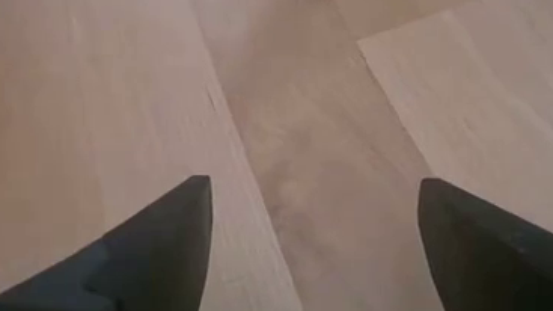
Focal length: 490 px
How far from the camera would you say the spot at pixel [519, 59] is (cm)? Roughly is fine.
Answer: 16
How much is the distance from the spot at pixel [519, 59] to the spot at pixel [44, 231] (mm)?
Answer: 157
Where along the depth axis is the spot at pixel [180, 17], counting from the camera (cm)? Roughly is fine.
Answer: 18
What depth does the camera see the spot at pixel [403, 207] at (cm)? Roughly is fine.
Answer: 14
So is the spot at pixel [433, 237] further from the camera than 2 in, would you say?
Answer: Yes.
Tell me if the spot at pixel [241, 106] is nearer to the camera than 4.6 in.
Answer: No.
